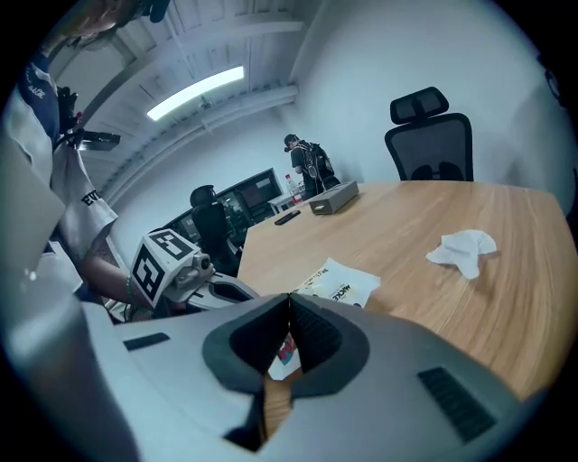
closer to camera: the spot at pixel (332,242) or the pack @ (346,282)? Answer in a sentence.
Of the spot at pixel (332,242) and the pack @ (346,282), the one in front from the camera's view is the pack @ (346,282).

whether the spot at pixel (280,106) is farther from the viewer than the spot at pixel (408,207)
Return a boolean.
True

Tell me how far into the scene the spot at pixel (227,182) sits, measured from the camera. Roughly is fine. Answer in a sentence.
The spot at pixel (227,182) lies at roughly 2.6 metres from the camera.

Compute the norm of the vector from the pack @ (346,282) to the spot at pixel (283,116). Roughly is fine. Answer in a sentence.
Measured point to point, the pack @ (346,282) and the spot at pixel (283,116) are 3.5 metres apart.

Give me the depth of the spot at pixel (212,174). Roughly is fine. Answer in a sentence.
The depth of the spot at pixel (212,174) is 2.5 metres.

